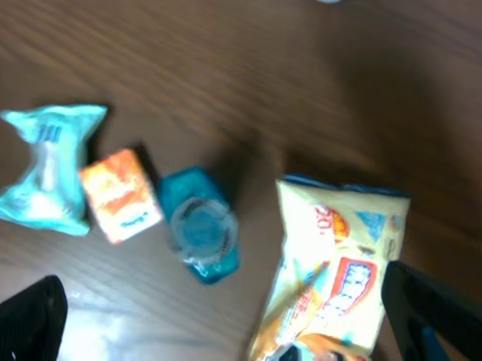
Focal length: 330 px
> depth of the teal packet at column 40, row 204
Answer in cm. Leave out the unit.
27.7
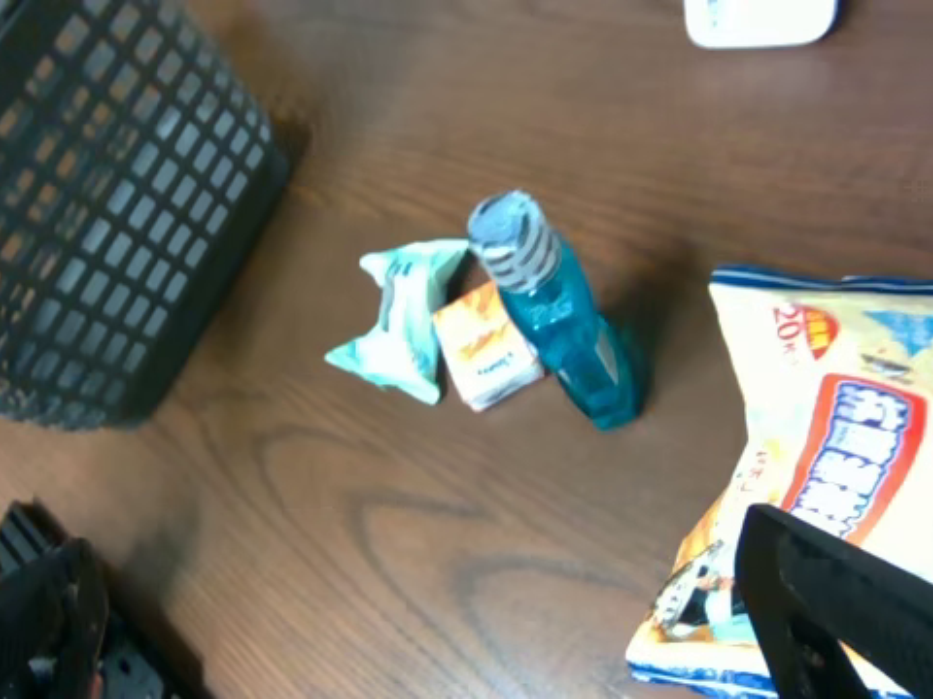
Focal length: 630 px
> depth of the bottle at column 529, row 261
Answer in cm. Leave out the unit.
25.7
